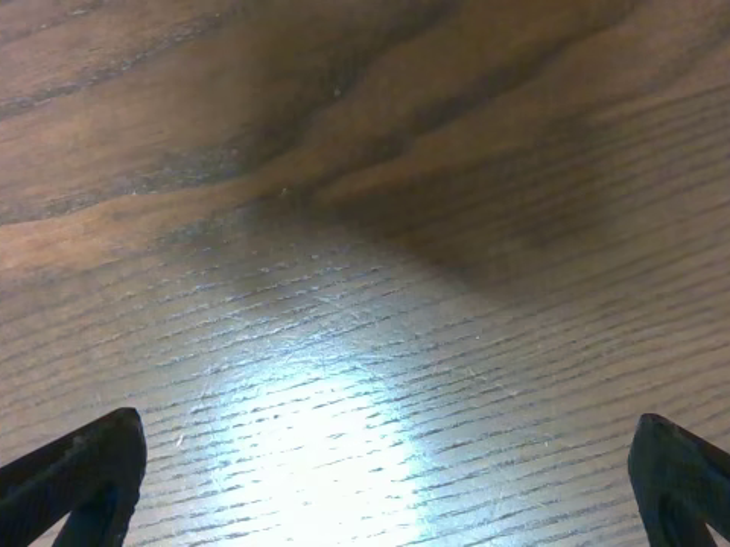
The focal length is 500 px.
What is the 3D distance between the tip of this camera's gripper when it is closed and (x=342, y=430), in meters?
0.06

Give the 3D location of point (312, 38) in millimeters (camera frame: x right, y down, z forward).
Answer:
(-14, -63, 133)

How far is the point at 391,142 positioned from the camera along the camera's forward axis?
0.14 metres

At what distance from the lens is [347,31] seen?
5.20 inches

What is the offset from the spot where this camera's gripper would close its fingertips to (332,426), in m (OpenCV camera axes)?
(-0.014, 0.011, 0.054)

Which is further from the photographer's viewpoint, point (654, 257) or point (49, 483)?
point (654, 257)

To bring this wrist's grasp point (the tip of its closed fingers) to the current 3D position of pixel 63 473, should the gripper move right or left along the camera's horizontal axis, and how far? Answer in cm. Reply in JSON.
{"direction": "left", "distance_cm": 4.8}

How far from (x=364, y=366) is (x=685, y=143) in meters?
0.11

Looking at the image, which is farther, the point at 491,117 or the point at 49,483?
the point at 491,117

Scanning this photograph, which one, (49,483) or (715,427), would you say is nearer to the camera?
(49,483)

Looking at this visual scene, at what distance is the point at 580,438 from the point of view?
0.471 feet

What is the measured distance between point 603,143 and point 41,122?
0.16 meters

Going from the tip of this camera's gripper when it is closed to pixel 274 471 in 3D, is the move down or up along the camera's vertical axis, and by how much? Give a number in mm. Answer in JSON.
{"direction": "down", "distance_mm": 26}

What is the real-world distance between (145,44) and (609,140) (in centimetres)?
12.9

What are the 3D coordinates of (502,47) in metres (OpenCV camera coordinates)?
(0.037, -0.060, 0.129)

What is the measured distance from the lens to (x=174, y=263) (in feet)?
0.48

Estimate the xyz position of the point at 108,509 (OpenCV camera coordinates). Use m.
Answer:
(-0.044, 0.041, 0.086)

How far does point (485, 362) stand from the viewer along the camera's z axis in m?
0.14

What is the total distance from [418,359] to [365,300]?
2.3 cm

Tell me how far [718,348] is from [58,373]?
7.69 inches

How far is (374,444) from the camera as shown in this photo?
14.8 centimetres

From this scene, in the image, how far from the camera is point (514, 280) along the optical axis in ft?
0.45

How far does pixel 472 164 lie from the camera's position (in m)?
0.14

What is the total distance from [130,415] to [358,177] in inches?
3.19

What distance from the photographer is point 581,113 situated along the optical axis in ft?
0.43
